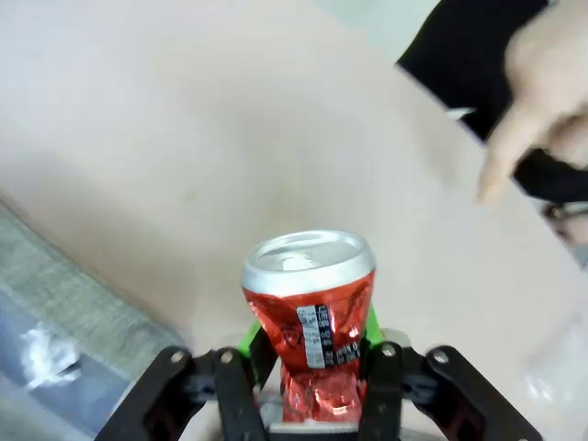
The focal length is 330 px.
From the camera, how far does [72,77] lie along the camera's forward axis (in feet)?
0.65

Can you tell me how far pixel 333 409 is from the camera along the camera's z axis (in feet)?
0.39

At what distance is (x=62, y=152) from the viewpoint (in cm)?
21.0

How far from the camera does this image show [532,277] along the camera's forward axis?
0.964ft

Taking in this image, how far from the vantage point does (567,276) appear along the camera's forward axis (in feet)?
1.00

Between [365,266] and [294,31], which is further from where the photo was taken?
[294,31]

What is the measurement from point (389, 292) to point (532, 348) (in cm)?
23.6

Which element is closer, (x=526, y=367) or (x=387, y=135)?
(x=387, y=135)

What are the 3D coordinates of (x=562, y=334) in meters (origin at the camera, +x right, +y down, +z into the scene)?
(0.352, 0.145, 0.324)

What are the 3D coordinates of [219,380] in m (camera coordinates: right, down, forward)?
(-0.025, 0.049, 0.095)

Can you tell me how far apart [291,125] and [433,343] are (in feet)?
0.77

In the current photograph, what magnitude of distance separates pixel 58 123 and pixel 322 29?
0.711ft

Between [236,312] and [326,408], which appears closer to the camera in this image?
[326,408]

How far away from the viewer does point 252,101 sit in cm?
22.4

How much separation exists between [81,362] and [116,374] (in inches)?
1.45

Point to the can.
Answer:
(308, 298)

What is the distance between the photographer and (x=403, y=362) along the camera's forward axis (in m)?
0.10

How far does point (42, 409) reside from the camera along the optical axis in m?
0.24
